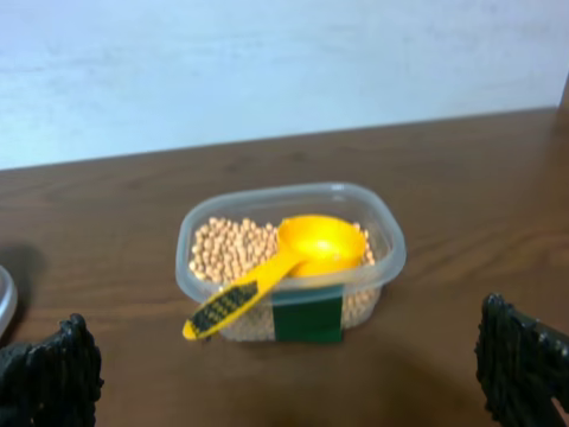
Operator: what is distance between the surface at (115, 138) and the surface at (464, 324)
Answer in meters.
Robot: That's roughly 0.519 m.
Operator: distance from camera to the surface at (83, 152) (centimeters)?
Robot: About 57.6 cm.
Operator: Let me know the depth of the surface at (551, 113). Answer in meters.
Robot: About 0.640 m from the camera.
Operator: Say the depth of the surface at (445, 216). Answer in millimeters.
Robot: The surface at (445, 216) sits about 411 mm away.
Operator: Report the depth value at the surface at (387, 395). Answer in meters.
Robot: It's about 0.249 m away.
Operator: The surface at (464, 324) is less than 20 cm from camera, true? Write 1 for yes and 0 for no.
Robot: 0
